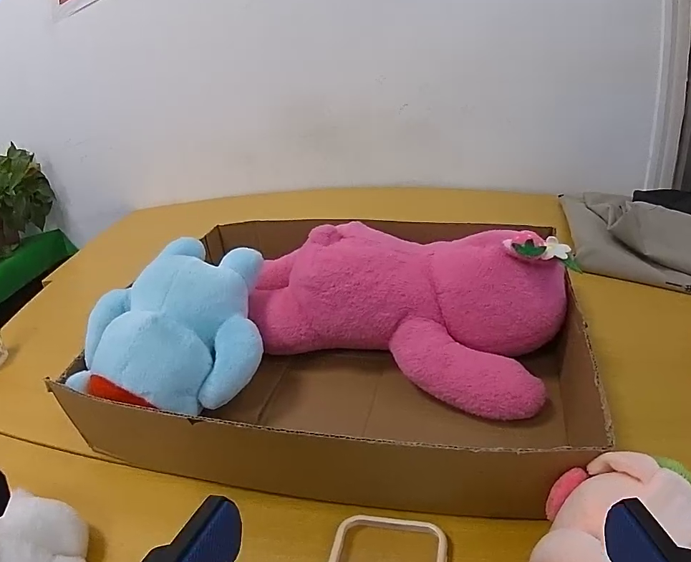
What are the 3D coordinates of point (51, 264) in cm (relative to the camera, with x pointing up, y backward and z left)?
(10.5, -119.4, 94.9)

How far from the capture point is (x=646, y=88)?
2.444ft

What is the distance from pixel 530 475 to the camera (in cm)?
22.9

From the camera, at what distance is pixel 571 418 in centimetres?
30.8

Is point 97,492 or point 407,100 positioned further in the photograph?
point 407,100

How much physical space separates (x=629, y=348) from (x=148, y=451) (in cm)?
49.3

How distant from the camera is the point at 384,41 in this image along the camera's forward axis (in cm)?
84.8

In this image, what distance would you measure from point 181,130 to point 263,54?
11.07 inches

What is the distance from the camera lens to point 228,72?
0.939m

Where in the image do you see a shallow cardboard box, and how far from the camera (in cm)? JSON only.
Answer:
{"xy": [313, 456], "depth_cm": 26.4}

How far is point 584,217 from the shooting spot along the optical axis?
693 millimetres

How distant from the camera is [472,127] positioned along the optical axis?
2.943 feet

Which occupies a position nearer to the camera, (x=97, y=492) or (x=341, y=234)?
(x=97, y=492)

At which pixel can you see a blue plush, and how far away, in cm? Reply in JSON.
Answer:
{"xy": [172, 336], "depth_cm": 34.8}

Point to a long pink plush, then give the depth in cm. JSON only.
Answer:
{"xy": [414, 299], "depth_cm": 38.2}

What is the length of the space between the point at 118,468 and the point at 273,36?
0.895 meters

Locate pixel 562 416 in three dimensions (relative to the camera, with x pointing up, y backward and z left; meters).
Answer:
(-0.113, -0.333, -0.186)

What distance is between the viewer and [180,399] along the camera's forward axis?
1.095 feet

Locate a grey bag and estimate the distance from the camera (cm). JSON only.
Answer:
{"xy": [658, 249], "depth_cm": 54.7}

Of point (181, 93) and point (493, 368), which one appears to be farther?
point (181, 93)

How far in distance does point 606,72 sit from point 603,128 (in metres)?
0.133
